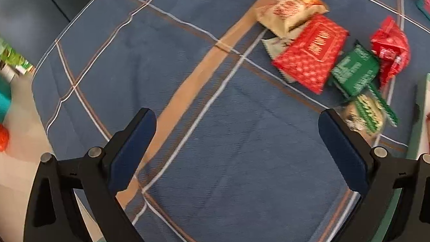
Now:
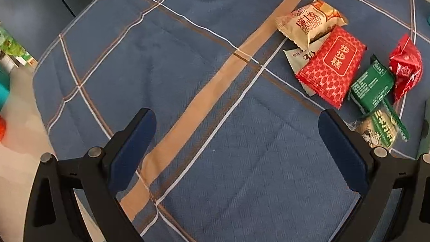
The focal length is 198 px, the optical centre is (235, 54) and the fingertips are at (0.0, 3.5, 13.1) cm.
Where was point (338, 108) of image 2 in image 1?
[319, 93]
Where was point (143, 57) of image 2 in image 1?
[132, 55]
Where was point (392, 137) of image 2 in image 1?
[379, 122]
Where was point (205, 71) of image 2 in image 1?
[188, 64]
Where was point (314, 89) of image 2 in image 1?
[292, 75]
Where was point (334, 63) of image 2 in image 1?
[312, 49]
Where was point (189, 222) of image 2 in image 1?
[175, 211]
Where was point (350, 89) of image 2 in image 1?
[331, 75]
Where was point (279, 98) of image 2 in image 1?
[260, 87]
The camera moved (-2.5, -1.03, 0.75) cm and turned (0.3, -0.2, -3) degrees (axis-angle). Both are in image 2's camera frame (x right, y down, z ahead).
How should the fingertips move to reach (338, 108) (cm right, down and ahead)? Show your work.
Match in image 1: (319, 93)
Lens distortion: too large to triangulate
Estimated depth ≈ 19.0 cm
Right of the camera ≈ 11.2 cm
Down from the camera ≈ 5.9 cm
From the fingertips = (right, down, depth) - fingertips = (11.2, 5.9, 19.0) - (0.0, 3.5, 13.1) = (11.2, 2.4, 5.9) cm
Between the fingers? no
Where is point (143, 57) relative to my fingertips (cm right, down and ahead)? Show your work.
Match in image 1: (132, 55)
Lens distortion: too large to triangulate
Estimated depth ≈ 27.9 cm
Right of the camera ≈ -14.1 cm
Down from the camera ≈ 0.5 cm
From the fingertips = (right, down, depth) - fingertips = (-14.1, 0.5, 27.9) - (0.0, 3.5, 13.1) = (-14.1, -3.0, 14.8) cm
Between the fingers? no
